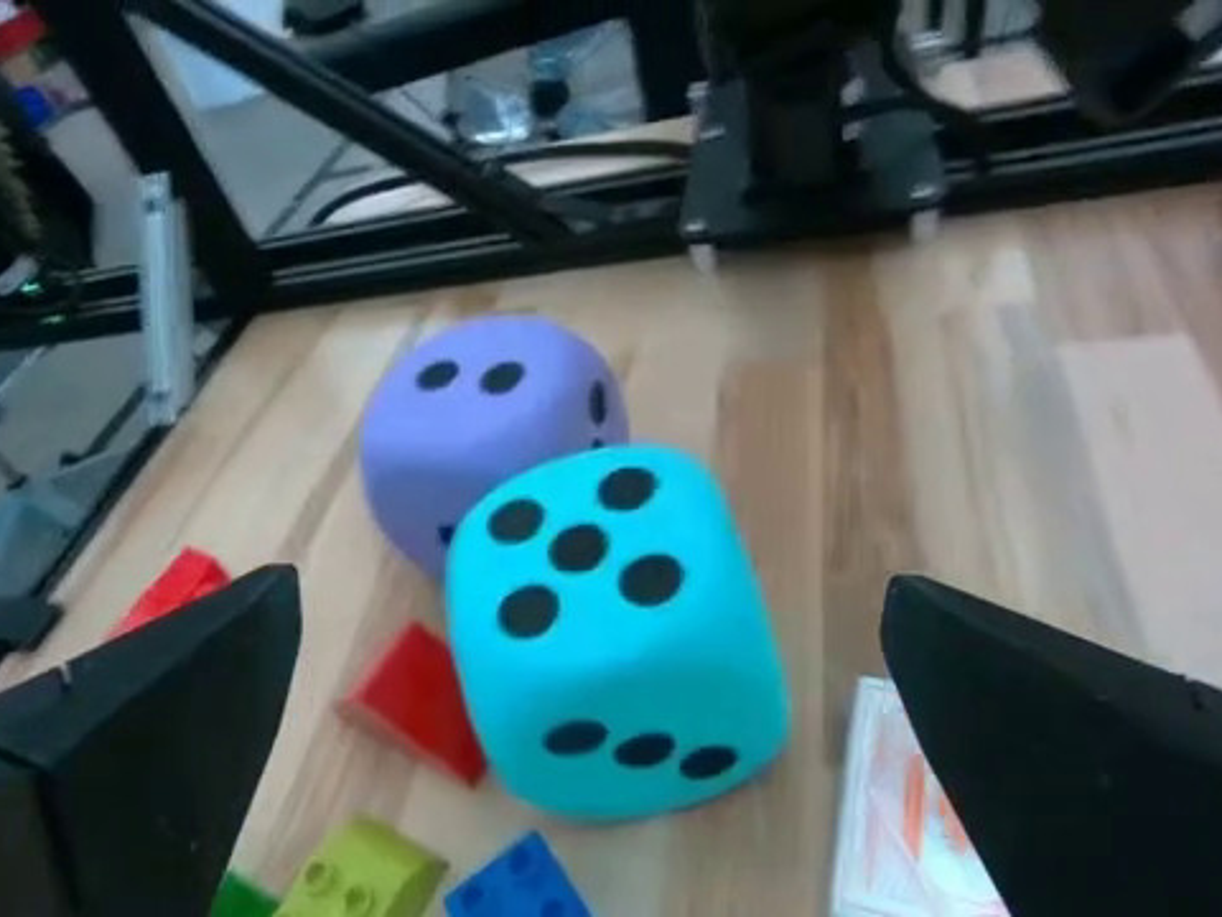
the teal die at (609, 622) vs the large purple dotted die at (497, 398) nearer - The teal die
the teal die at (609, 622) width estimate - 79 millimeters
line length the teal die at (609, 622) to the large purple dotted die at (497, 398) - 107 millimeters
